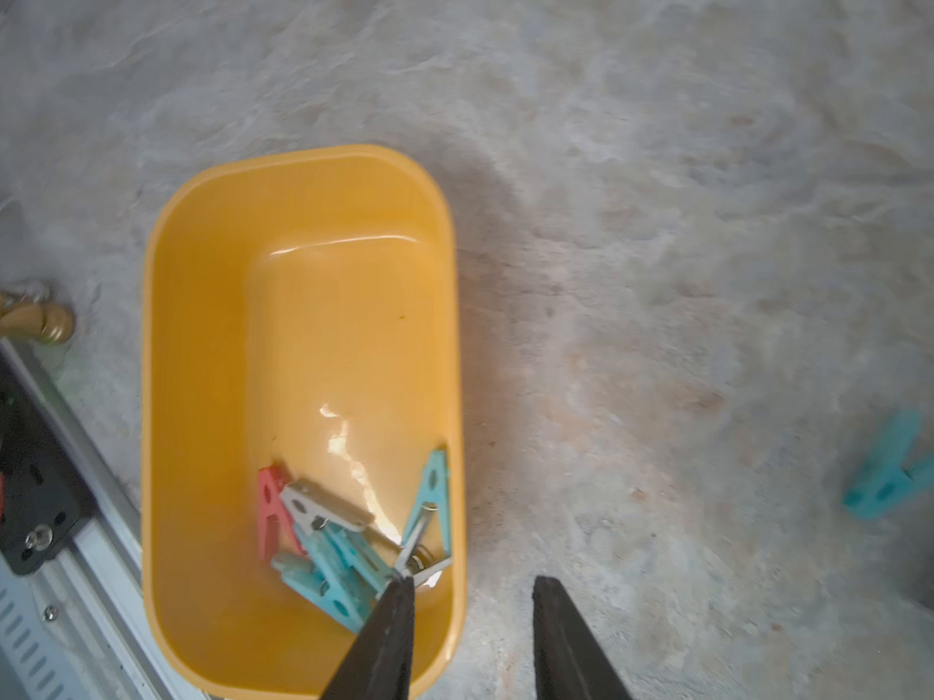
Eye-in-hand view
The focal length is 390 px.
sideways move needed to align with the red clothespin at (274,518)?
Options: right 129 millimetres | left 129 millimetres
left 129 millimetres
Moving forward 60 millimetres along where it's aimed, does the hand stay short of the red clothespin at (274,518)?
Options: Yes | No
Yes
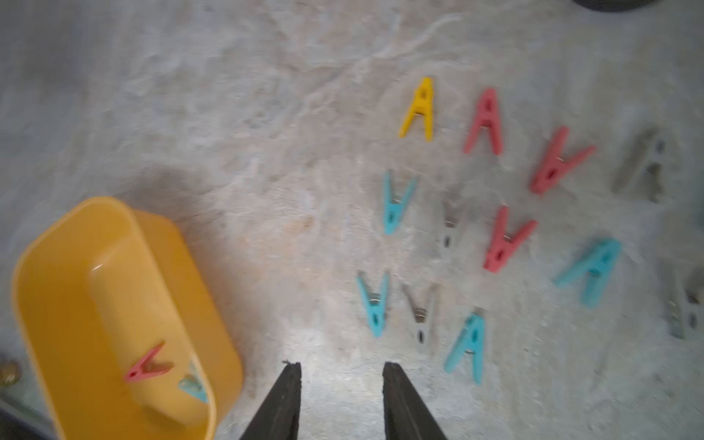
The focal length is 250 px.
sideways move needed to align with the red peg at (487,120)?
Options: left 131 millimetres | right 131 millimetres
right 131 millimetres
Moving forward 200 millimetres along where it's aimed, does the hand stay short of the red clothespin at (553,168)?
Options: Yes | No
No
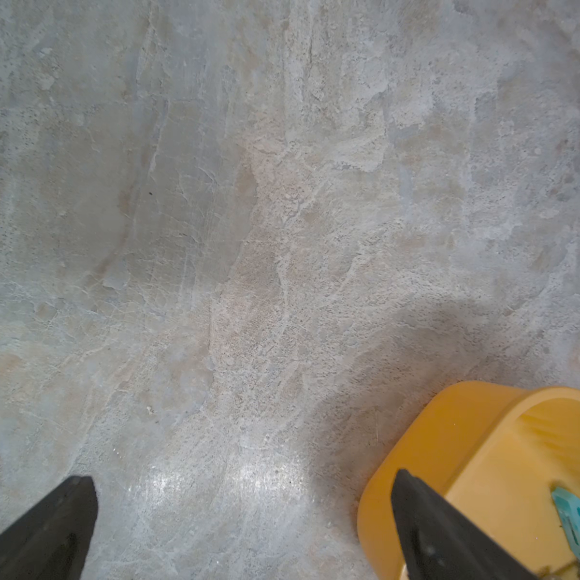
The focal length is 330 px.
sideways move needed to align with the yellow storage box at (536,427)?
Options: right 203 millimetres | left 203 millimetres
right 203 millimetres
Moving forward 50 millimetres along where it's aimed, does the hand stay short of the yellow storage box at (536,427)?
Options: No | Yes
Yes
